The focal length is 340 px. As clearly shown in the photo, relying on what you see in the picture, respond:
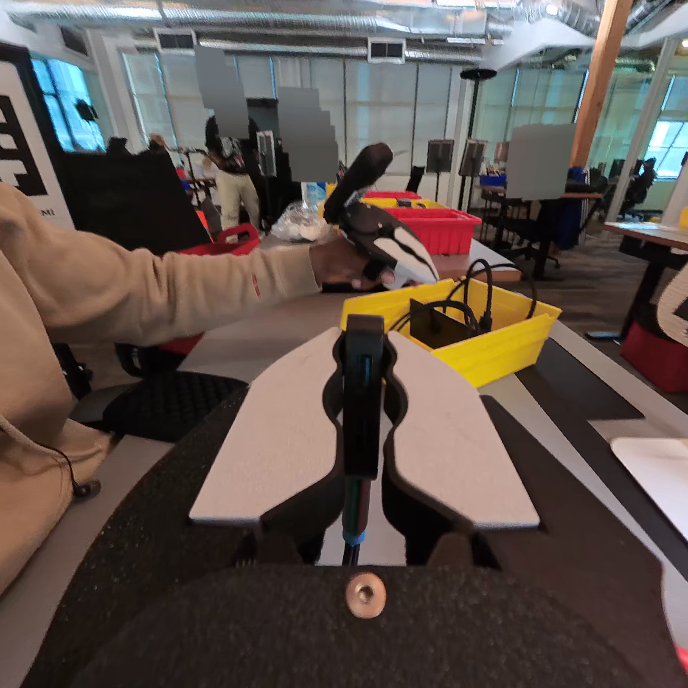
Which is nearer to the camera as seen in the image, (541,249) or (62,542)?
(62,542)

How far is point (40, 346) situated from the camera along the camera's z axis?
0.36 metres

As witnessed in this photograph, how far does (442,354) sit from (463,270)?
540mm

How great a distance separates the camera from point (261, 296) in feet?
1.66

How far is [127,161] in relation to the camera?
114.5 centimetres

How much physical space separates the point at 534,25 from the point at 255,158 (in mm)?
4485

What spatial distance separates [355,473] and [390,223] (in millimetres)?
403

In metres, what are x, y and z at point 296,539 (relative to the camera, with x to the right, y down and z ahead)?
(-0.009, 0.040, 0.070)

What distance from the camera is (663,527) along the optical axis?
0.988 feet

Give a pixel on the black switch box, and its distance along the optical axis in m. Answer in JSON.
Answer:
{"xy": [438, 327], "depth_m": 0.579}

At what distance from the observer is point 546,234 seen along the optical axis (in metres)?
3.30

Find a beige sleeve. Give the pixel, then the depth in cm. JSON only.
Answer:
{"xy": [136, 283], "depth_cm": 45.2}

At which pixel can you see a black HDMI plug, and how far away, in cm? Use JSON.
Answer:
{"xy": [362, 393], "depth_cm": 11.6}

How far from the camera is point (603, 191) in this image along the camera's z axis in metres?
4.61

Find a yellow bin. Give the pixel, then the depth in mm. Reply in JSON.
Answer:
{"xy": [502, 345], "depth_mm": 481}

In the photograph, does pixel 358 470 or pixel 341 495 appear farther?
pixel 358 470

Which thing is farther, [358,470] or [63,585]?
[63,585]

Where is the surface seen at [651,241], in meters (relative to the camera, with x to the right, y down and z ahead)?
(1.554, -0.513, 1.622)

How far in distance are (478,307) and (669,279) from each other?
4.10 metres

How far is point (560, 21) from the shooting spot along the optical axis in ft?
13.79

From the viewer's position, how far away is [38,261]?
39.5 centimetres
